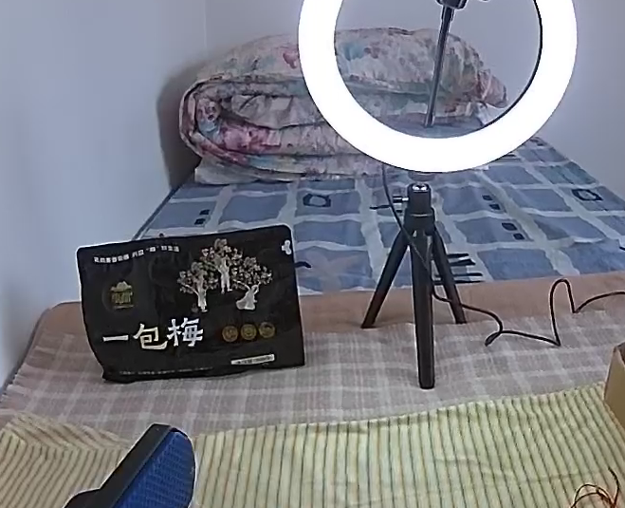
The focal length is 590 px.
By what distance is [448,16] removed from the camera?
1.584 feet

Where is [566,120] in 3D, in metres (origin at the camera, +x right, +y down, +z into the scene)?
(0.796, -0.436, 1.703)

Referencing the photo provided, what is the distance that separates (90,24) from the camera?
0.860 m

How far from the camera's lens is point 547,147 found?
152.2 cm

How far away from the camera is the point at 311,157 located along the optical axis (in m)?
1.297

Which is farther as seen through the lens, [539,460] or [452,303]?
[452,303]

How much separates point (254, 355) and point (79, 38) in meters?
0.580

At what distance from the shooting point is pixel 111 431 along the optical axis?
1.719 ft

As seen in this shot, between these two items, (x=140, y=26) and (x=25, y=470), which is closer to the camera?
(x=25, y=470)

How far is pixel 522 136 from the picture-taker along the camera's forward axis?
20.55 inches

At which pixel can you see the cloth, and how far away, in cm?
(276,486), 44.9 cm

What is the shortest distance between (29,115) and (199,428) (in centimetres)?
46.2

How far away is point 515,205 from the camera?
1080 mm

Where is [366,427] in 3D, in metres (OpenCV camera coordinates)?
(0.045, 0.156, 0.509)

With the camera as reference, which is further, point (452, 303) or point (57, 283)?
point (57, 283)

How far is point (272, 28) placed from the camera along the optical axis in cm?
164.4

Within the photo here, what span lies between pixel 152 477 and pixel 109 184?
95.2 cm

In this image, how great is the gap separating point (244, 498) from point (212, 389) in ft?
0.533
